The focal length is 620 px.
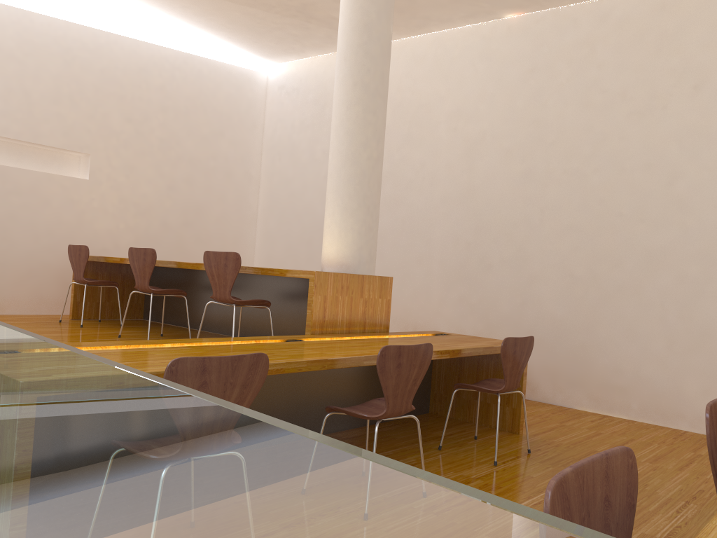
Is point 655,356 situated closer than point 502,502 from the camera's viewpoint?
No

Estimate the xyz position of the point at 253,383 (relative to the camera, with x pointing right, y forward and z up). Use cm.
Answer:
(-34, 202, -37)

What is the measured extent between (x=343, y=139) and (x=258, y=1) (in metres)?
2.26

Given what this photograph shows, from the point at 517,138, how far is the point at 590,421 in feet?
8.38

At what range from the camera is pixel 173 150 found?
7.06m

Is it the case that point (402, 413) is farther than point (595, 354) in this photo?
No

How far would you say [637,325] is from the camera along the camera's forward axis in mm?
4901

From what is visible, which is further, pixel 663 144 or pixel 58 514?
pixel 663 144

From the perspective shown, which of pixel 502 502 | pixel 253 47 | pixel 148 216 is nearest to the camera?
pixel 502 502

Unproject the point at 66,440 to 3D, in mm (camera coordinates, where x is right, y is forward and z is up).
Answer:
(-602, 1278, -354)

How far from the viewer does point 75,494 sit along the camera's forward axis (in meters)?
1.23

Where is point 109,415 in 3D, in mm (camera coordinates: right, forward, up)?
(-457, 1139, -269)

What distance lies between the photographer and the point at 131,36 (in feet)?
22.1

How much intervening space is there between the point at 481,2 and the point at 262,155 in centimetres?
353

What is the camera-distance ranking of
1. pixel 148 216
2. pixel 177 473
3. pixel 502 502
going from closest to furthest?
pixel 502 502, pixel 177 473, pixel 148 216

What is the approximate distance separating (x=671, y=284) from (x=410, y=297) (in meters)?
2.46

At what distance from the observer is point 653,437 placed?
14.2ft

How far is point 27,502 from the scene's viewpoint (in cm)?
142

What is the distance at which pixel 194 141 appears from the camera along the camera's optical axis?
726cm

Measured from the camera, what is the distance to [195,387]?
1.85 meters

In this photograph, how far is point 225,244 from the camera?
7.66 m

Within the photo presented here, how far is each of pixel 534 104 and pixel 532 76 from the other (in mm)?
263

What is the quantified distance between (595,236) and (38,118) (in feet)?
17.2
